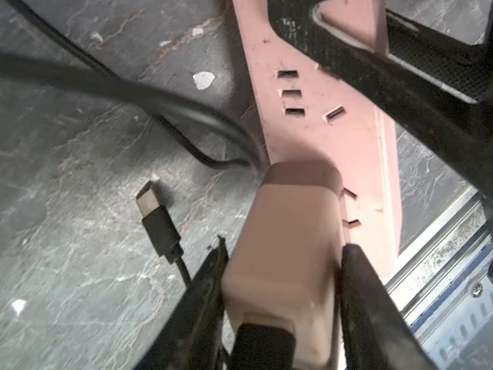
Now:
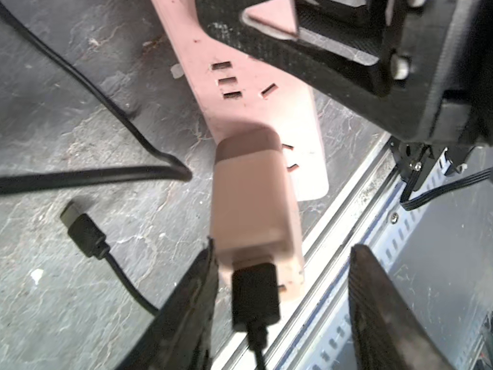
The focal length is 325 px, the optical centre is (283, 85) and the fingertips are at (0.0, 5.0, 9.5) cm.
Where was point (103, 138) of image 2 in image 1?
[104, 156]
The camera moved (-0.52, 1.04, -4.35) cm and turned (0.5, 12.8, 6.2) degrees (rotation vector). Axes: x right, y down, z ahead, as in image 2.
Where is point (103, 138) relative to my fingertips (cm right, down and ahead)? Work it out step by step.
Match in image 1: (104, 156)
Lens distortion: small
With the camera's turn undone = (104, 156) rotated by (-0.5, -12.8, -6.2) degrees = (5, 198)
Disparity in x = 5 - 103 = -98 px
Pixels from centre = 5 - 283 = -278 px
Depth = (focal length * move right - pixels from centre * move ahead) / disparity = (325 * (-0.52) - (-278) * (-4.35)) / (-98) = (-169 - 1209.3) / (-98) = -1378.3 / (-98) = 14.1 cm
Right of the camera = (x - centre x) * depth / focal length = (103 - 283) * 14.1 / 325 = -7.8 cm
Down from the camera = (y - centre y) * depth / focal length = (138 - 85) * 14.1 / 325 = 2.3 cm
From the fingertips = (right, down, depth) - fingertips = (-7.8, 2.3, 14.1) - (0.0, 5.0, 9.5) = (-7.8, -2.7, 4.6) cm
Between the fingers? no
